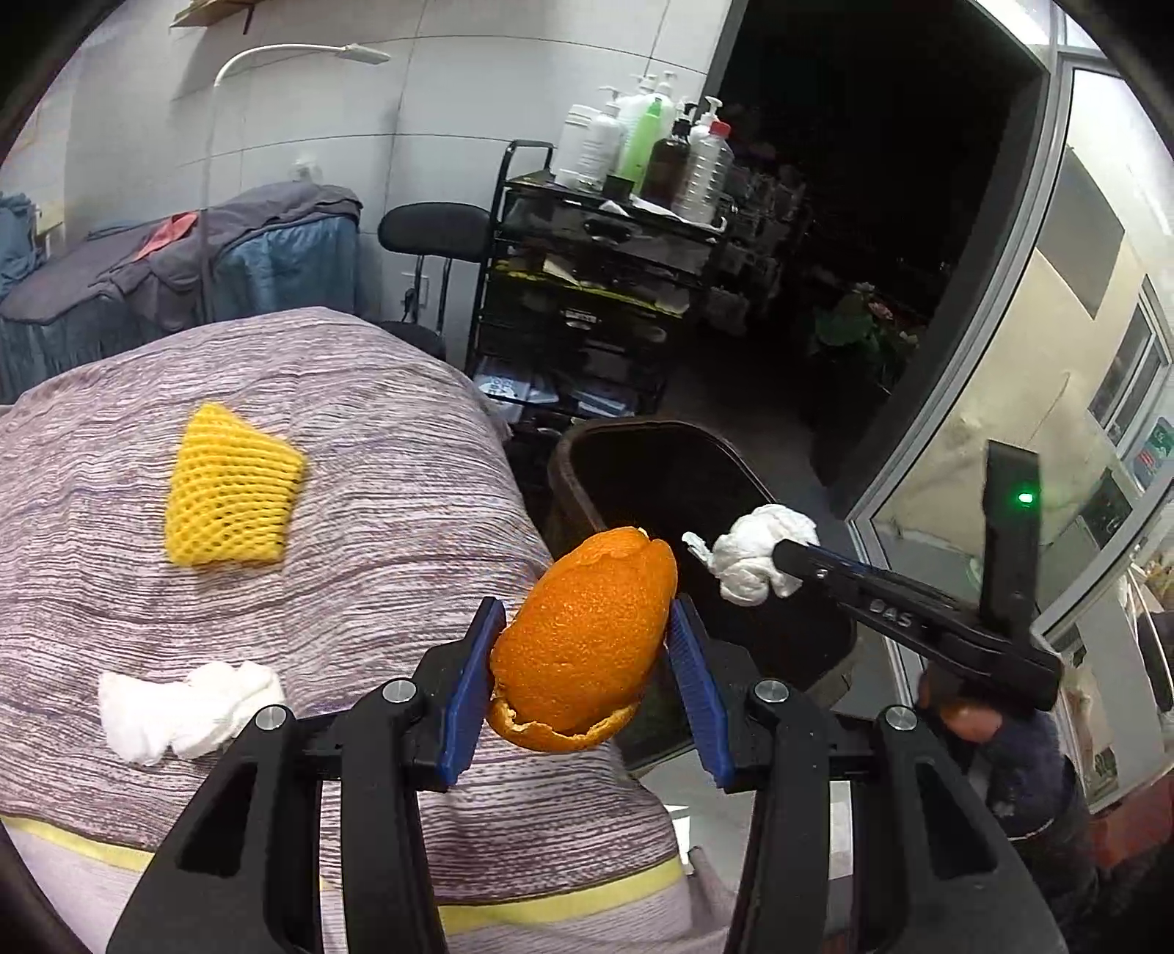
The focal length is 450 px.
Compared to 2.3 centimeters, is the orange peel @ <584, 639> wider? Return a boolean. True
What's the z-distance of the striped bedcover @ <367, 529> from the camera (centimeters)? Approximately 20.9 centimeters
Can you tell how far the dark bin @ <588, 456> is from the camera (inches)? Approximately 16.6 inches
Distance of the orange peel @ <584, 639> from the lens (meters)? Approximately 0.095 meters
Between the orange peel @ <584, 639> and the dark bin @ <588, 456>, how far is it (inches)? Approximately 13.1 inches
